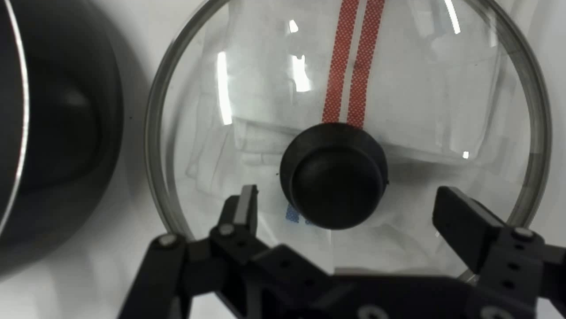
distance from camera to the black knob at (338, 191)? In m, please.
About 0.184 metres.
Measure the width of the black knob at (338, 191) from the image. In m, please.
Around 0.063 metres across.
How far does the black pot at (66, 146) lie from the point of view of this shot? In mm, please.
The depth is 169 millimetres.
